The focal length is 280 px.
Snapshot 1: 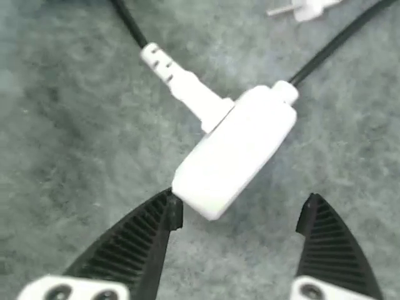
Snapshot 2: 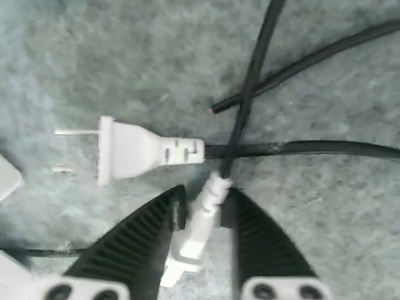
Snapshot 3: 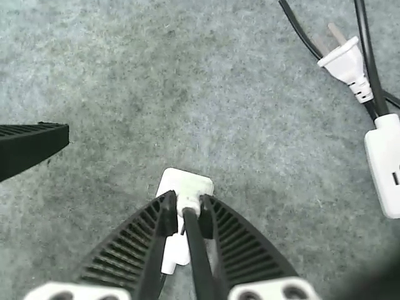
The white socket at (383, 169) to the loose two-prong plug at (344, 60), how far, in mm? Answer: 67 mm.
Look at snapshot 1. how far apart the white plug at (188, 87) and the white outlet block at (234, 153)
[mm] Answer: 29 mm.
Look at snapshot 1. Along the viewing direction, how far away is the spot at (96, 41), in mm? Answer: 117 mm.
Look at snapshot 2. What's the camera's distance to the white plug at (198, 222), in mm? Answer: 113 mm.
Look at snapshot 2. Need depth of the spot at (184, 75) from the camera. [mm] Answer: 100 mm.
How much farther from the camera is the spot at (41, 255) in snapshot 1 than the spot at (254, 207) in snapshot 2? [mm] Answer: 28 mm.
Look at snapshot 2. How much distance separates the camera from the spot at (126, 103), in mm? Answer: 105 mm.
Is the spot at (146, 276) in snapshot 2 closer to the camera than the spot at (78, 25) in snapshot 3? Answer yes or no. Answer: Yes.
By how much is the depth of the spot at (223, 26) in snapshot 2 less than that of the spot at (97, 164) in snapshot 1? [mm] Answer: 34 mm.
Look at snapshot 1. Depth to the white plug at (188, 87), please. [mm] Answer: 103 mm.
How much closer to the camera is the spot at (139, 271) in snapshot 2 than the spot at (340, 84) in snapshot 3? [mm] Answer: 103 mm.
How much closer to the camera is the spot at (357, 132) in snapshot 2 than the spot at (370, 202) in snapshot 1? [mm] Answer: 22 mm.
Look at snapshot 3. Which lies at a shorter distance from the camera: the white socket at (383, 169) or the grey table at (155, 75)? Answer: The white socket.
